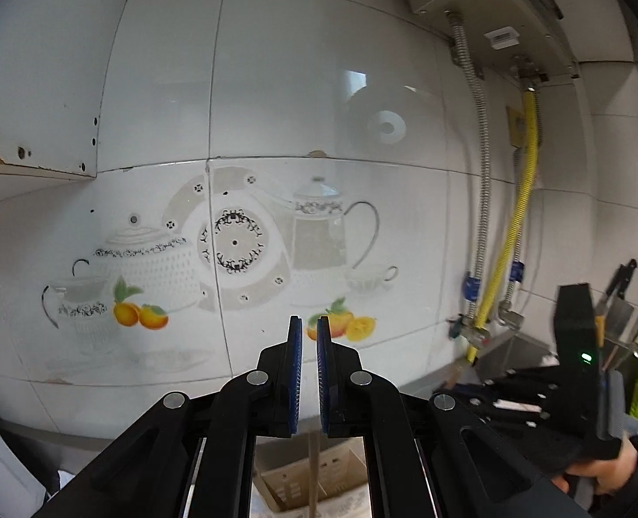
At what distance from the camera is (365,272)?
34.0 centimetres

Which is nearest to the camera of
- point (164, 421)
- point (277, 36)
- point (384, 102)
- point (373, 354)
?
point (164, 421)

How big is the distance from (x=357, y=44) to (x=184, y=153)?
25.6 centimetres

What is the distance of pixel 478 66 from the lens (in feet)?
1.168

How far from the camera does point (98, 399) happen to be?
0.232 m

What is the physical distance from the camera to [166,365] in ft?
0.868

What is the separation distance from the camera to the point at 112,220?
213 mm

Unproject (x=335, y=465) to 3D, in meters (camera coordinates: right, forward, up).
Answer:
(0.024, 0.282, -0.273)

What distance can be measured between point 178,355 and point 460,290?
44.6 cm

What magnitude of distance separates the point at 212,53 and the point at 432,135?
31.1 centimetres

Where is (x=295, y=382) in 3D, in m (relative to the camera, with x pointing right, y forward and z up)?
(-0.007, 0.082, -0.040)

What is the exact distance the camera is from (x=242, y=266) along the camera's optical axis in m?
0.279

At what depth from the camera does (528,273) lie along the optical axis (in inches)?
20.29

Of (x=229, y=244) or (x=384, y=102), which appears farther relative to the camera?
(x=384, y=102)

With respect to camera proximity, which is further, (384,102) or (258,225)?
(384,102)

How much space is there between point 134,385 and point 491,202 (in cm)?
63.4

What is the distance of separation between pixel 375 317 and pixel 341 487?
28.3 cm

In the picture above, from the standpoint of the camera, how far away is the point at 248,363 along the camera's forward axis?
0.305 m

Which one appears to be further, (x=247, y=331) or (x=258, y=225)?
(x=247, y=331)

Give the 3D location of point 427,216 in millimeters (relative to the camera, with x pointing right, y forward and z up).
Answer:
(155, 363, 60)

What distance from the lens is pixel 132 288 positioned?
0.235m

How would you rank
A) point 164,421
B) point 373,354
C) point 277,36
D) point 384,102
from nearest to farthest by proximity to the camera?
point 164,421 → point 277,36 → point 384,102 → point 373,354

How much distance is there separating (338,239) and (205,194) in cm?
15.6
